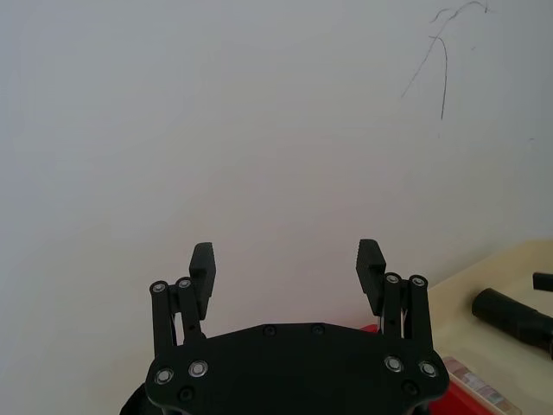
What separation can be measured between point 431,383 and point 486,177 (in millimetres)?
520

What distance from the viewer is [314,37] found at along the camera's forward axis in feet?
1.129

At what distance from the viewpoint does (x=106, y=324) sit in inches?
13.13

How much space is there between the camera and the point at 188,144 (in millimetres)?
325

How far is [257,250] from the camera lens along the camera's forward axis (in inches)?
15.40

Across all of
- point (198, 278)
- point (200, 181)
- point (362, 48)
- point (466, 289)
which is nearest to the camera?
point (198, 278)

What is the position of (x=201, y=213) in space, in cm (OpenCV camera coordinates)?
(-7.6, 0.5, 35.1)

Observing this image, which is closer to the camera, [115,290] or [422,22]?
[115,290]

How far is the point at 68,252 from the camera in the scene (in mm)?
305

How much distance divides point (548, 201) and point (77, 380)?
2.571 ft

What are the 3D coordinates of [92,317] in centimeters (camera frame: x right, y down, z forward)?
(-17.7, 10.5, 32.6)

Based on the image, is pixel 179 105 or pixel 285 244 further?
pixel 285 244

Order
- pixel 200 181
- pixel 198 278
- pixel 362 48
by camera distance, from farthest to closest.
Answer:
pixel 362 48 > pixel 200 181 > pixel 198 278

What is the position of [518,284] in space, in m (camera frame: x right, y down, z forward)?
(0.424, 0.133, 0.587)

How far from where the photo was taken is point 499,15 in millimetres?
435

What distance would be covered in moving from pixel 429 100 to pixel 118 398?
500 mm

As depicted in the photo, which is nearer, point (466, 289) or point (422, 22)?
point (422, 22)

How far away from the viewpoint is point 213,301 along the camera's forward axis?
1.255 feet

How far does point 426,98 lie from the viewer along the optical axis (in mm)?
428

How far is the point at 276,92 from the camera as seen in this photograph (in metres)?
0.345

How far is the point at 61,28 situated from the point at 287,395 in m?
0.301

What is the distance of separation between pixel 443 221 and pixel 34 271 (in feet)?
1.704

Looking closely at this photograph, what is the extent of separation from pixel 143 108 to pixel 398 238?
0.372m
